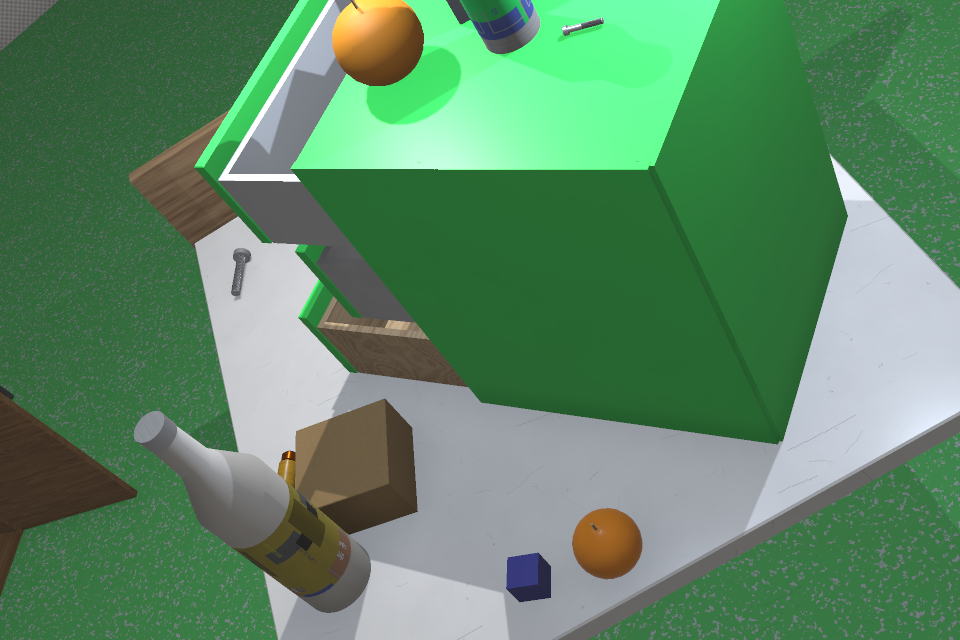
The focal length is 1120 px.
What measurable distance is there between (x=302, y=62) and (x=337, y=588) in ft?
1.659

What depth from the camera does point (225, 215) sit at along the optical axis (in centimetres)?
157.8

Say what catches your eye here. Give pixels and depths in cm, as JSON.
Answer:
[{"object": "box", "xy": [358, 467], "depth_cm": 111.2}, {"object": "bolt", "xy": [239, 269], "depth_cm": 146.4}]

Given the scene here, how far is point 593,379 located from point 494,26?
34.1cm

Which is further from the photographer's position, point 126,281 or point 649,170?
point 126,281

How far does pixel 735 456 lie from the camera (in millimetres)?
1010

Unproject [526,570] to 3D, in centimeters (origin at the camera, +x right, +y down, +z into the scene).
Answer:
(4.1, 22.3, 99.8)

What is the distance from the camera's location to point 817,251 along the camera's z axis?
3.407ft

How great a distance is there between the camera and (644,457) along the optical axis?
3.445 feet

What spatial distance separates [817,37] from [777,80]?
4.833 ft

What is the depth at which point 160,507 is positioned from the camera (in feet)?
7.543

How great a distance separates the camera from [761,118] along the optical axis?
89.3 cm

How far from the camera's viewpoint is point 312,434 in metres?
1.166

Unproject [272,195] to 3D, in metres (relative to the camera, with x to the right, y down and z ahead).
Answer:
(-0.184, -0.110, 0.991)

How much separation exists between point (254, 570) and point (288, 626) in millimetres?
1019

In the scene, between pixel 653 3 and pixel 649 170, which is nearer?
pixel 649 170

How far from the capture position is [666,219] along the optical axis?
0.775 metres

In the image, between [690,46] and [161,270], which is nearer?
[690,46]
